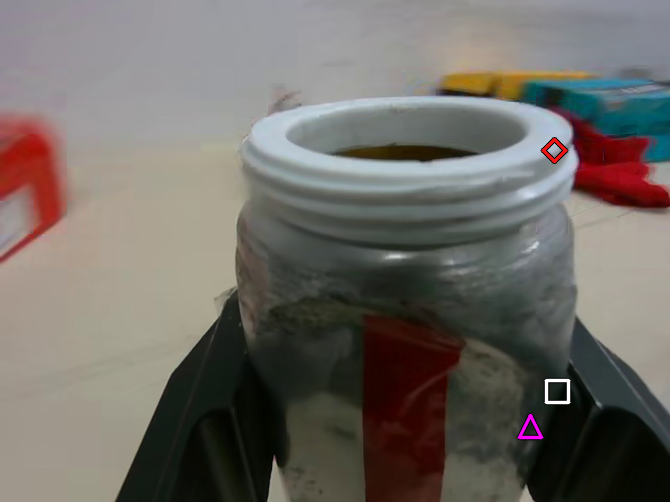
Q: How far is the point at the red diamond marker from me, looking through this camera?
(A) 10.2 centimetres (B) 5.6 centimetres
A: (B)
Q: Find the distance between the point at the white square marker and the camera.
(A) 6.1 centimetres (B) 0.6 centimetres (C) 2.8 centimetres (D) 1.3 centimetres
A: (A)
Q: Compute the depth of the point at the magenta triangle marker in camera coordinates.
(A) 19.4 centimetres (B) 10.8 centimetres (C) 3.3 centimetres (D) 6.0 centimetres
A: (D)
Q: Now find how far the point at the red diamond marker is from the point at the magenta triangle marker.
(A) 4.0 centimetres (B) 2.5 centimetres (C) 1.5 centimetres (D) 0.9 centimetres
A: (A)
